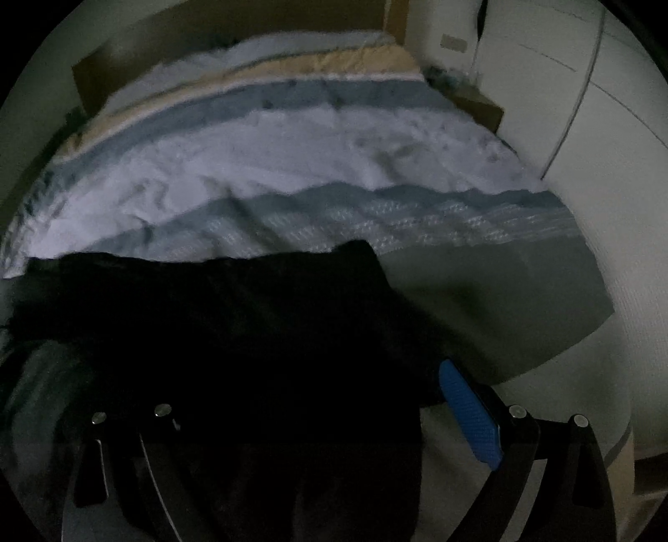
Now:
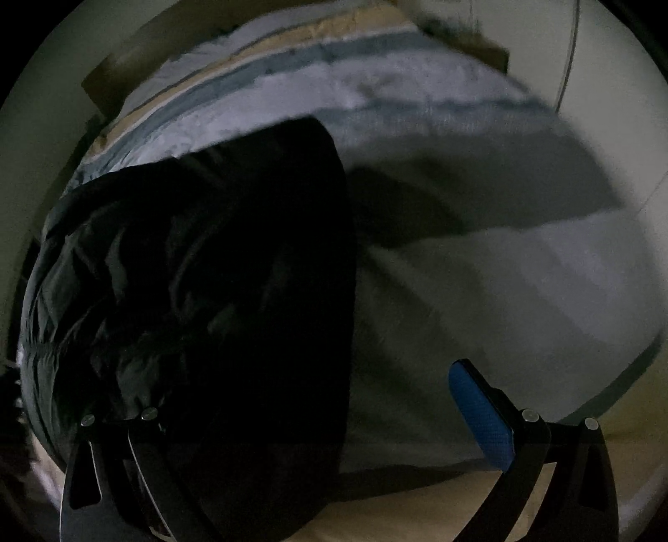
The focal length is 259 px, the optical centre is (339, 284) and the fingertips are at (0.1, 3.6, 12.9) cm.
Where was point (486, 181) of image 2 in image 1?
[514, 313]
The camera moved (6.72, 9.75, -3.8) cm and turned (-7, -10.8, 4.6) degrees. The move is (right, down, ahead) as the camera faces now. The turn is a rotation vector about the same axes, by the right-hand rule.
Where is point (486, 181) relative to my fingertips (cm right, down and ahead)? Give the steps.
Same point in image 1: (514, 313)
Lens distortion: too large to triangulate
Estimated depth ≈ 22.6 cm
Right of the camera ≈ 15.6 cm
Down from the camera ≈ -10.8 cm
From the fingertips = (right, down, depth) - fingertips = (15.6, -10.8, 22.6) - (0.1, 3.6, 12.9) = (15.5, -14.4, 9.7) cm
Between the fingers? no
